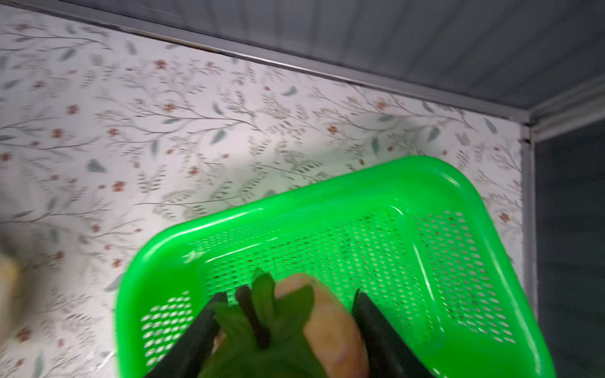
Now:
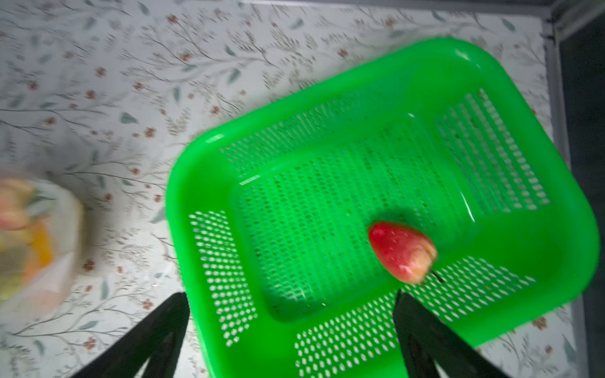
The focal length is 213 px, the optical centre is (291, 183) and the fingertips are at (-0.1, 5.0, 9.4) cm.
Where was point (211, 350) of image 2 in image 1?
out of view
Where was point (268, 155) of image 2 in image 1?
[243, 237]
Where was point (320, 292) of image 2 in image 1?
out of view
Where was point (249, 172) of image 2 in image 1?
[221, 250]
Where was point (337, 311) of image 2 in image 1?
out of view
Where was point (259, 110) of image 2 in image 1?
[235, 209]
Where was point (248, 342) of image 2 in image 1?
out of view
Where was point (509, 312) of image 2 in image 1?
out of view
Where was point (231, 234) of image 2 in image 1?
[192, 317]
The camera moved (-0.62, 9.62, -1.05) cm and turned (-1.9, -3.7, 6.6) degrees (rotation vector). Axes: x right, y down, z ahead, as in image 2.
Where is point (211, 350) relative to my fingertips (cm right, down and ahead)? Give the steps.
In image 1: out of view, so can't triangulate
Estimated depth ≈ 19.4 cm
Right of the camera ≈ -7.3 cm
Down from the camera ≈ 14.3 cm
From the fingertips = (right, down, depth) - fingertips = (-7.3, 14.3, 19.4) - (-0.1, 5.0, 9.4) = (-7.2, 9.3, 10.0) cm
Between the fingers? no
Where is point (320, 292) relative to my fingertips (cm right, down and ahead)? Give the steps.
In image 1: out of view, so can't triangulate
Estimated depth ≈ 28.3 cm
Right of the camera ≈ 3.8 cm
Down from the camera ≈ 13.5 cm
From the fingertips = (right, down, depth) - fingertips = (3.8, 13.5, 28.3) - (-0.1, 5.0, 9.4) = (3.9, 8.5, 18.9) cm
Between the fingers? no
